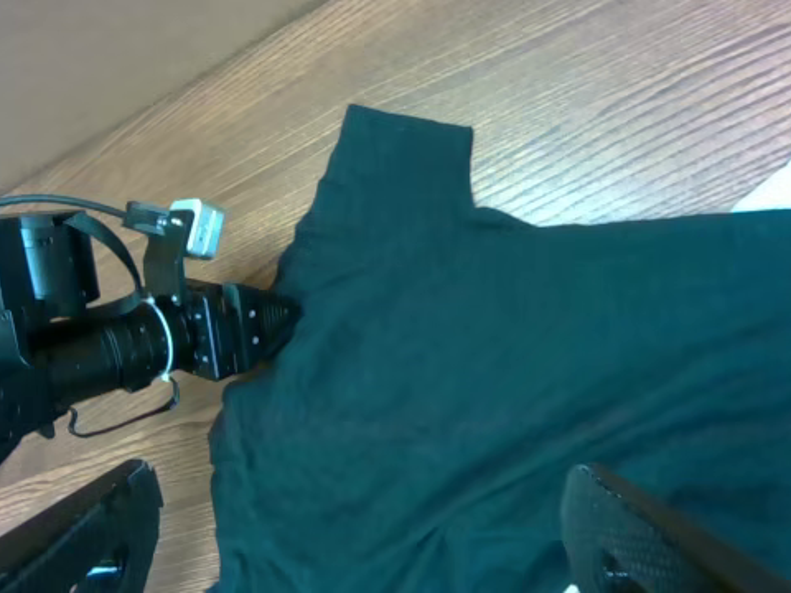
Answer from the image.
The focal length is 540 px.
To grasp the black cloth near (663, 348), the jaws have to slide right.
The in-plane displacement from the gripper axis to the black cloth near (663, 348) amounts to 209 mm right and 116 mm down.
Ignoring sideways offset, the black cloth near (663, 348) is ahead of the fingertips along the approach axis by 251 mm.
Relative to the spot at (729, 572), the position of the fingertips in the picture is higher.
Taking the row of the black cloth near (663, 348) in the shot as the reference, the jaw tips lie below it.
